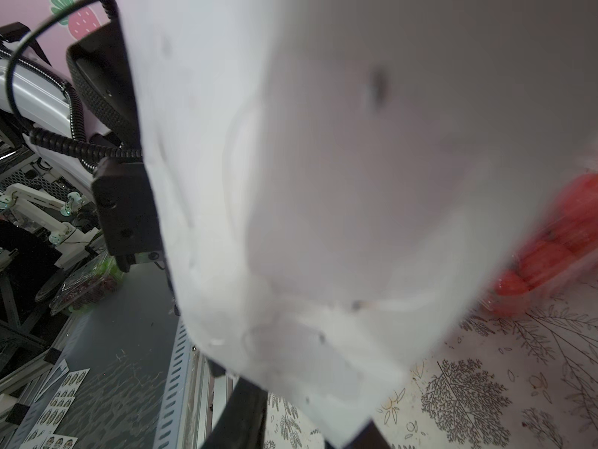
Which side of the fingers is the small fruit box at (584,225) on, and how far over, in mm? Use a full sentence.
Laterally, the small fruit box at (584,225) lies away from the gripper tips by 234 millimetres to the right.
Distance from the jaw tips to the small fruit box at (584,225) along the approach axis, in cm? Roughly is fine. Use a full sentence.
Only counting the approach direction, the small fruit box at (584,225) is forward of the fingertip plane by 12 centimetres.
